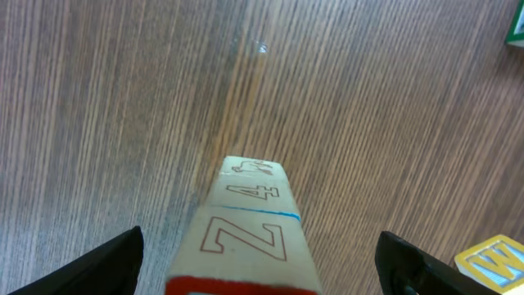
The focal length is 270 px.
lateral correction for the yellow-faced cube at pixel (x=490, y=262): right
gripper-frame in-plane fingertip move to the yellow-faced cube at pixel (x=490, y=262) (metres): right by 0.121 and down by 0.041
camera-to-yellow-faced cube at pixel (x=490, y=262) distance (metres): 0.138
